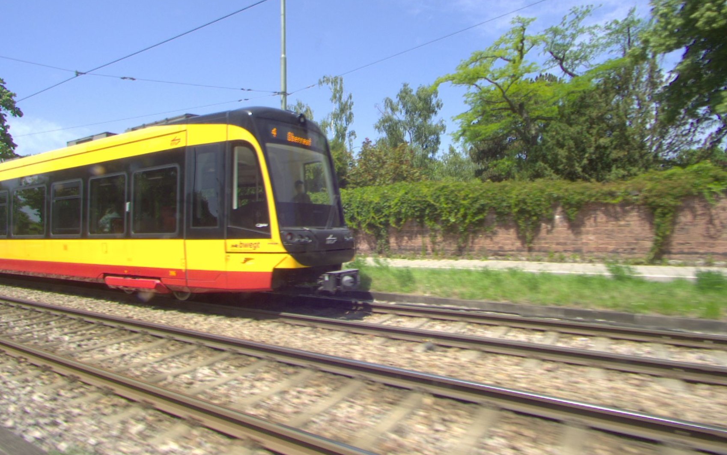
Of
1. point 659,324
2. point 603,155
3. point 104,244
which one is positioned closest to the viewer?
point 659,324

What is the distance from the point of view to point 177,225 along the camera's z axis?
24.6ft

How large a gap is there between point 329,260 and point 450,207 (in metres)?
9.06

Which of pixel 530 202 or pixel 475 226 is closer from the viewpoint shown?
pixel 530 202

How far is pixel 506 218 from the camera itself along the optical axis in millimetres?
14174

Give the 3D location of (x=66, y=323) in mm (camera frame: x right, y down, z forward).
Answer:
(-5028, 1561, 7003)

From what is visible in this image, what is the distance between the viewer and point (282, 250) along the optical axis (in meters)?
6.54

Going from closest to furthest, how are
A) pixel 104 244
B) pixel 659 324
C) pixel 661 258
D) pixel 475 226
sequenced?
pixel 659 324, pixel 104 244, pixel 661 258, pixel 475 226

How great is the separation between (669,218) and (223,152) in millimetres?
11969

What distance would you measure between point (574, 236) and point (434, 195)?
468cm

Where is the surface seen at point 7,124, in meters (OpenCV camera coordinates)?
(-38.77, -10.78, 45.28)

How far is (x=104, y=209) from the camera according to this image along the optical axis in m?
8.90

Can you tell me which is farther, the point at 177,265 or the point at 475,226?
the point at 475,226

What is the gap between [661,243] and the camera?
39.5ft

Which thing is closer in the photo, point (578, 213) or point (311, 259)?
point (311, 259)

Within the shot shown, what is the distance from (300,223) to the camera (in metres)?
6.59

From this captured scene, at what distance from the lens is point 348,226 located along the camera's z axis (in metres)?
7.42

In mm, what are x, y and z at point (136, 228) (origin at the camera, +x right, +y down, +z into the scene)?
(-4453, 27, 8177)

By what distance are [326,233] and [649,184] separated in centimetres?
1058

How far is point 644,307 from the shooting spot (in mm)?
6402

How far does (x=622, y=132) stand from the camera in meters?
22.9

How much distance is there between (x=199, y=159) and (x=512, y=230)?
1050cm

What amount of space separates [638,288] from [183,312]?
328 inches
